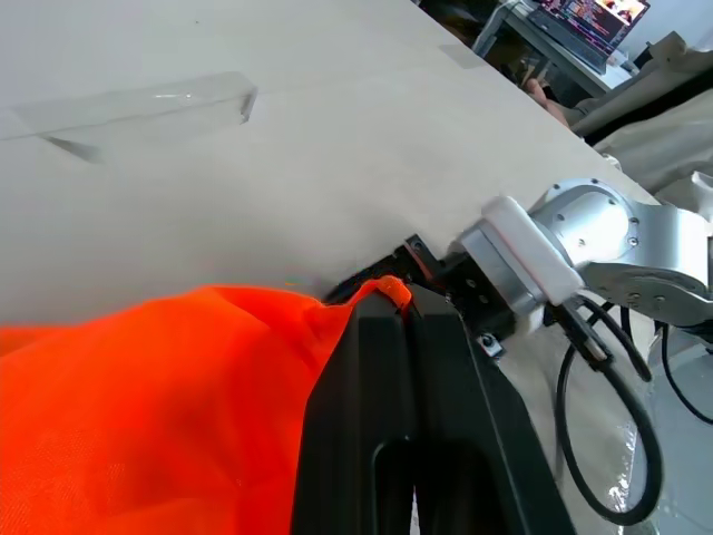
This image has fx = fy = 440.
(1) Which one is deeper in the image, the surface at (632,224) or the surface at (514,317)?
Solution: The surface at (632,224).
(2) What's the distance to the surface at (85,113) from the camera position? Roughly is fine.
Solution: 26 centimeters.
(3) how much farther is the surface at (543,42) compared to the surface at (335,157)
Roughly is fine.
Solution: 94 centimeters.
